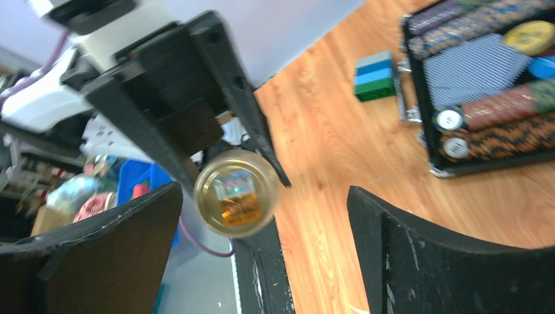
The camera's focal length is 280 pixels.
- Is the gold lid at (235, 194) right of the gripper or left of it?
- Left!
